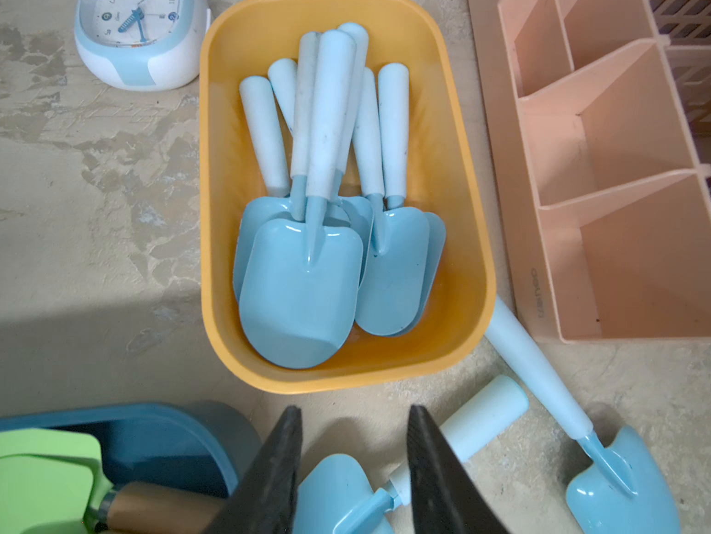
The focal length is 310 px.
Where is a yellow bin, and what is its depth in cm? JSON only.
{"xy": [254, 35], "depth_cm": 22.9}
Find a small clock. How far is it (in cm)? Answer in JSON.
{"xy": [141, 25], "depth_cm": 24.9}
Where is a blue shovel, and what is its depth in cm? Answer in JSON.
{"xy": [297, 301], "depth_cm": 19.7}
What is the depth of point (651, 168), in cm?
19.3
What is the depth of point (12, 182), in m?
0.246
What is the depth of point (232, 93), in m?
0.236
